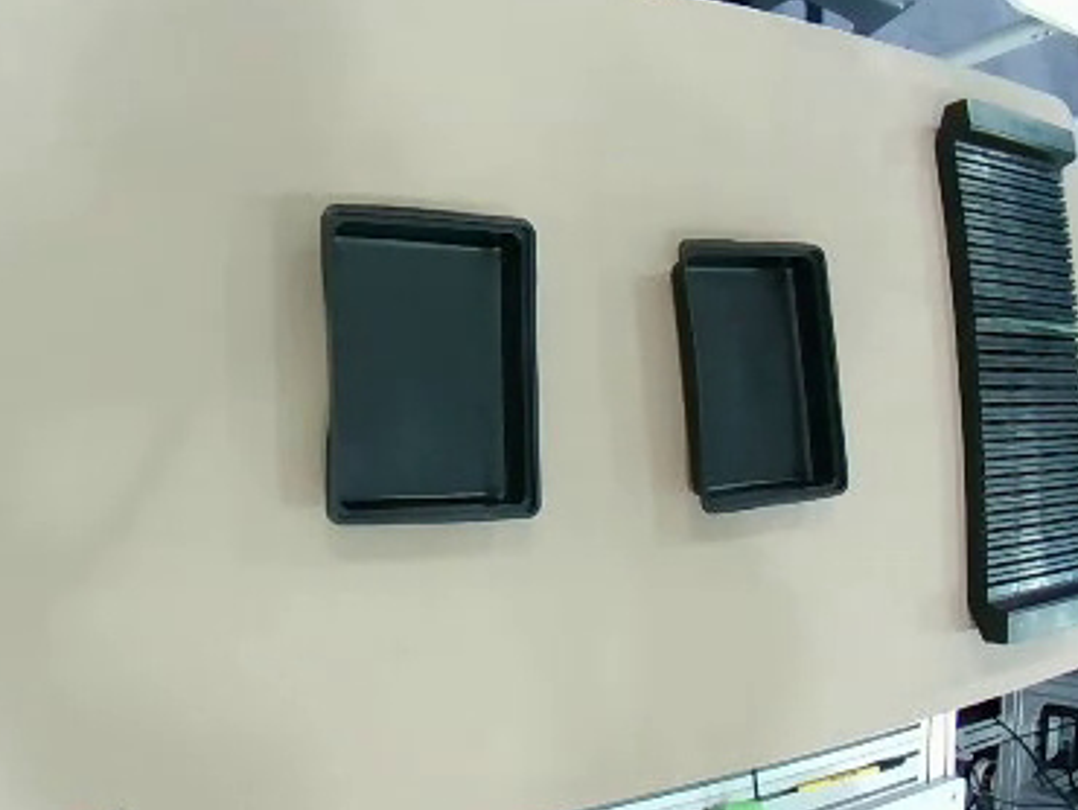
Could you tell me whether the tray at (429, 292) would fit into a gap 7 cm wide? no
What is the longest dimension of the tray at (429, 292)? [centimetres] 19.0
